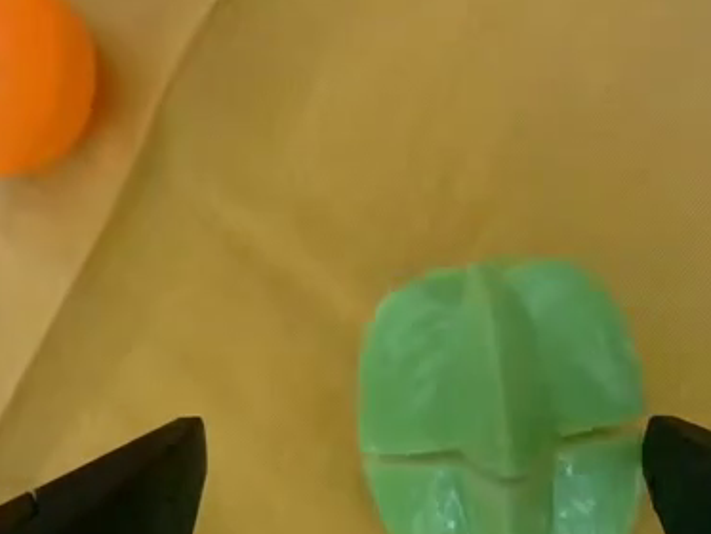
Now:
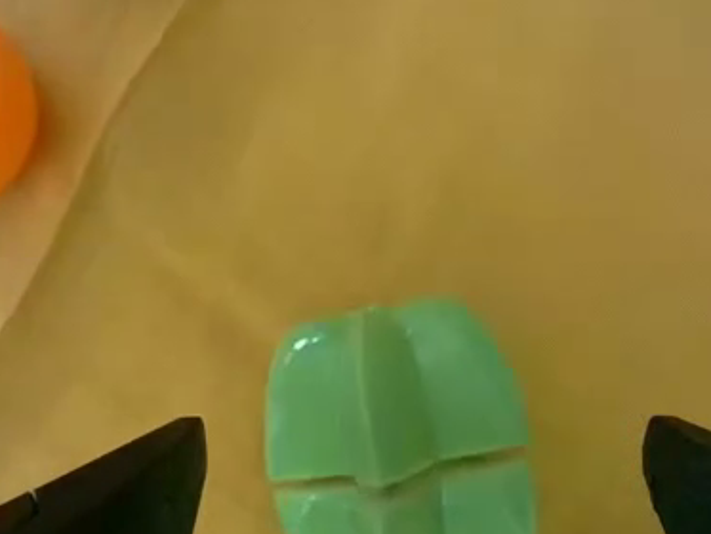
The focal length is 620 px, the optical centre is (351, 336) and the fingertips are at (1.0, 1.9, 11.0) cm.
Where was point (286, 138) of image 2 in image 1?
[349, 94]
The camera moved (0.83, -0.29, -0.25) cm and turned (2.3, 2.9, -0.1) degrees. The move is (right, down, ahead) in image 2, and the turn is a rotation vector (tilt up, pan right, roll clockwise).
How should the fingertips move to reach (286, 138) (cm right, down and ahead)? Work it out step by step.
Match in image 1: (349, 94)
Lens distortion: small
Corrected for the turn = (349, 94) rotated by (-2.3, -2.9, 0.1) degrees = (318, 122)
Disparity in x = 318 - 286 = 32 px
Pixels from centre = 318 - 351 = -33 px
Depth = (focal length × move right - pixels from centre × move ahead) / disparity = (620 × 0.83 - (-33) × (-0.25)) / 32 = (514.6 - 8.25) / 32 = 506.35 / 32 = 15.8 cm
Right of the camera = (x - centre x) × depth / focal length = (286 - 351) × 15.8 / 620 = -1.7 cm
Down from the camera = (y - centre y) × depth / focal length = (138 - 336) × 15.8 / 620 = -5.0 cm
Offset = (right, down, depth) - fingertips = (-1.7, -5.0, 15.8) - (1.0, 1.9, 11.0) = (-2.7, -6.9, 4.8) cm
If I closed now, would that point be between the fingertips? no
